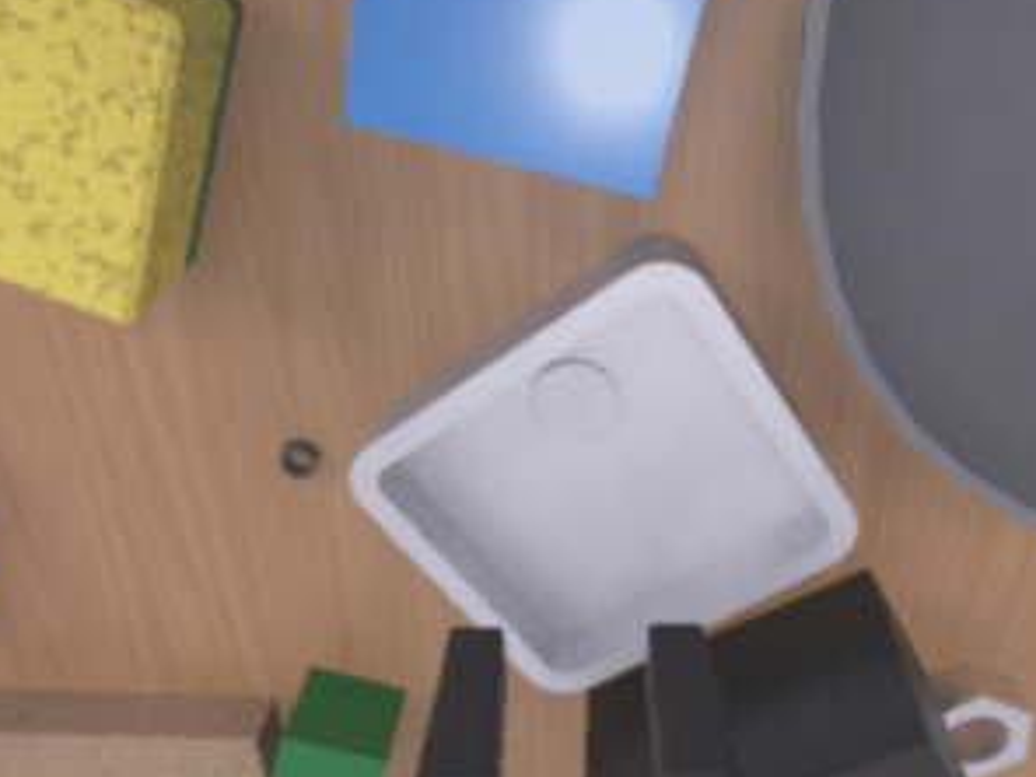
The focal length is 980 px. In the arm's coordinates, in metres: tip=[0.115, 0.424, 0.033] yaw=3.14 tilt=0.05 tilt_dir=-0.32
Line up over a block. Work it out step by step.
Block: at (796, 747)
Where the gripper would land: (591, 394)
Gap right in the image ~ 0.053 m
Gap up in the image ~ -0.073 m
Image right, in the arm's axes = (cos(yaw), sin(yaw)) = (cos(3.14), sin(3.14)) = (-1.000, 0.002)
Image up, in the arm's axes = (-sin(yaw), cos(yaw)) = (-0.002, -1.000)
Move = gap right * image right + gap up * image up = 0.053 * (-1.000, 0.002) + (-0.073) * (-0.002, -1.000) = (-0.053, 0.073) m
Goal = tip + move = (0.115, 0.424) + (-0.053, 0.073) = (0.062, 0.497) m
Length of the move = sqrt((-0.053)**2 + 0.073**2) = 0.090 m
Lined up already (within 0.02 m)? 0.090 >= 0.02, so no
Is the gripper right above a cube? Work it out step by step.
Cube: at (337, 747)
Where the gripper would land: (591, 394)
Gap right in the image ~ -0.074 m
Gap up in the image ~ -0.102 m
Image right, in the arm's axes = (cos(yaw), sin(yaw)) = (cos(3.14), sin(3.14)) = (-1.000, 0.002)
Image up, in the arm's axes = (-sin(yaw), cos(yaw)) = (-0.002, -1.000)
Move = gap right * image right + gap up * image up = -0.074 * (-1.000, 0.002) + (-0.102) * (-0.002, -1.000) = (0.074, 0.102) m
Goal = tip + move = (0.115, 0.424) + (0.074, 0.102) = (0.189, 0.526) m
Length of the move = sqrt(0.074**2 + 0.102**2) = 0.126 m
Lined up (within 0.02 m)? 0.126 >= 0.02, so no
